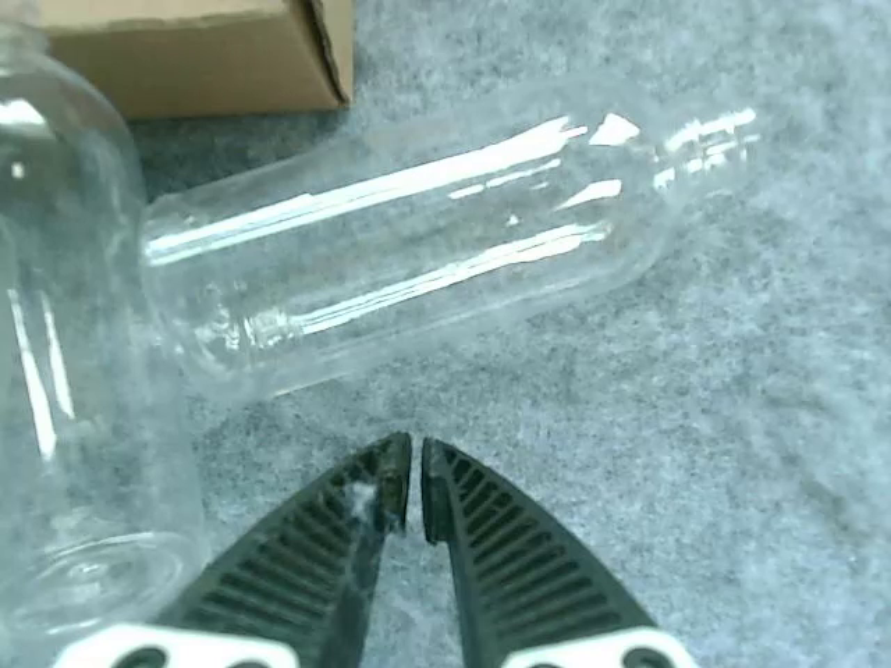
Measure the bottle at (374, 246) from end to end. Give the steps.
True span ≈ 14.2 cm
Endpoints: (159, 315), (756, 125)
Span in the image = sqrt((756 - 159)^2 + (315 - 125)^2) = 627 px
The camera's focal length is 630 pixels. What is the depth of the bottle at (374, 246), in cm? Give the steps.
Depth = focal length * true span / span in the image = 630 * 14.2 / 627 = 14.3 cm
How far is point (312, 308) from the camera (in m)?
0.141
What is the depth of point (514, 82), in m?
0.147
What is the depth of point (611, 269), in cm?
14.0
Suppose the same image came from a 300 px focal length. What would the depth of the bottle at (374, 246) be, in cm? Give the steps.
Depth = focal length * true span / span in the image = 300 * 14.2 / 627 = 6.8 cm
